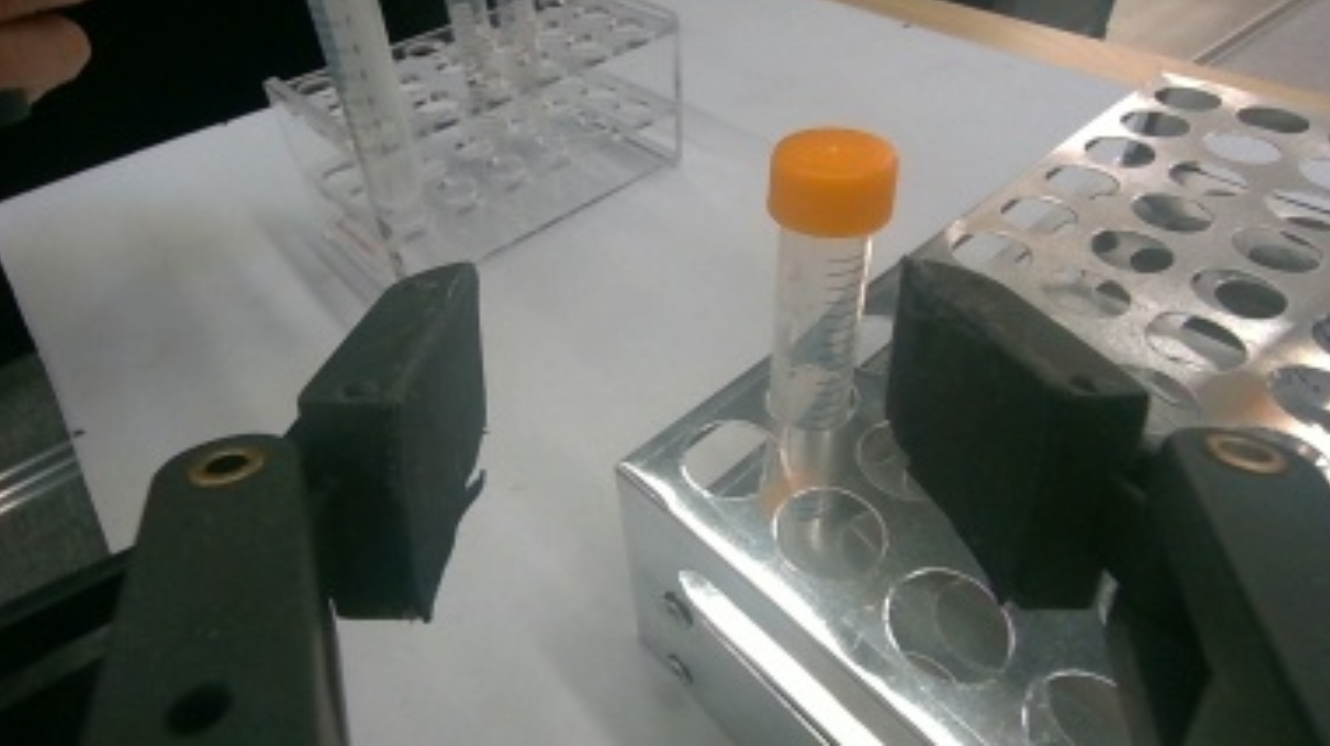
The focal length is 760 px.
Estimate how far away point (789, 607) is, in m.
0.126
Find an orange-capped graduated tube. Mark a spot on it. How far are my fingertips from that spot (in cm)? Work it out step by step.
Where the fingertips would meet: at (692, 370), depth ≈ 11.2 cm
Orange-capped graduated tube: at (831, 194), depth ≈ 12.2 cm
Ahead = object depth − fingertip depth = 12.2 − 11.2 = 1.0 cm
Right of the fingertips ≈ 2.3 cm
Down from the fingertips ≈ -2.8 cm
Distance = √(ahead² + right² + down²) = √(1.0² + 2.3² + (-2.8)²) = 3.8 cm
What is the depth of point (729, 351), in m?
0.275
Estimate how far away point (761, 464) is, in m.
0.147
